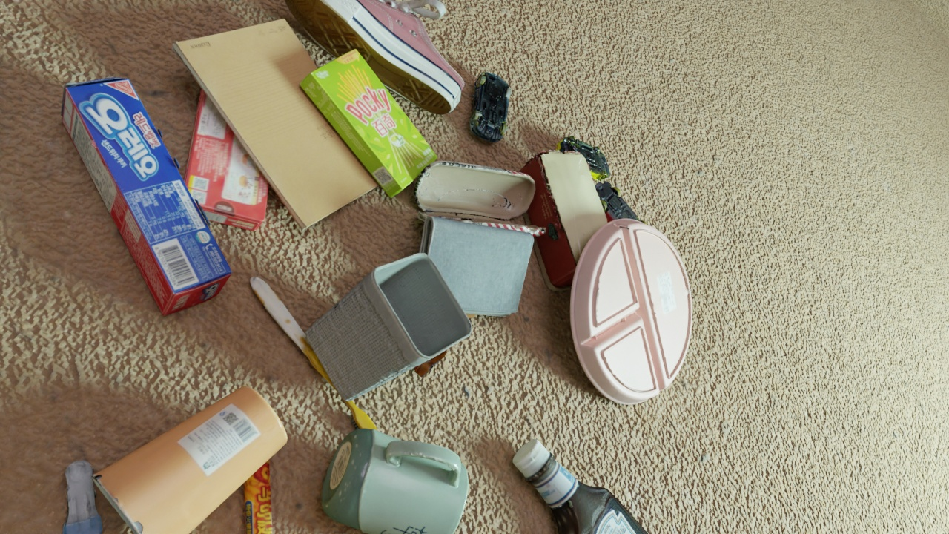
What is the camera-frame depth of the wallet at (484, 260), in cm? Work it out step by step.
Edge pixels: (420, 250), (527, 271)
Physical size parallel to the image plane ~ 11.9 cm
Size in pixels = sqrt((527 - 420)**2 + (271 - 250)**2) = 109 px
Focal length ~ 680 px
Distance = focal length * physical size / size in pixels = 680 * 11.9 / 109 = 74.2 cm
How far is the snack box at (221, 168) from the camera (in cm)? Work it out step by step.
Edge pixels: (202, 91), (254, 230)
Physical size parallel to the image plane ~ 14.7 cm
Size in pixels = sqrt((254 - 202)**2 + (230 - 91)**2) = 148 px
Distance = focal length * physical size / size in pixels = 680 * 14.7 / 148 = 67.5 cm
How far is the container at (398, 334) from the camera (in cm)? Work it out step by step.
Edge pixels: (322, 365), (448, 286)
Physical size parallel to the image plane ~ 13.7 cm
Size in pixels = sqrt((448 - 322)**2 + (365 - 286)**2) = 149 px
Distance = focal length * physical size / size in pixels = 680 * 13.7 / 149 = 62.5 cm
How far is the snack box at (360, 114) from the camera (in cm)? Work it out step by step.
Edge pixels: (323, 64), (415, 179)
Physical size parallel to the image plane ~ 16.5 cm
Size in pixels = sqrt((415 - 323)**2 + (179 - 64)**2) = 147 px
Distance = focal length * physical size / size in pixels = 680 * 16.5 / 147 = 76.3 cm
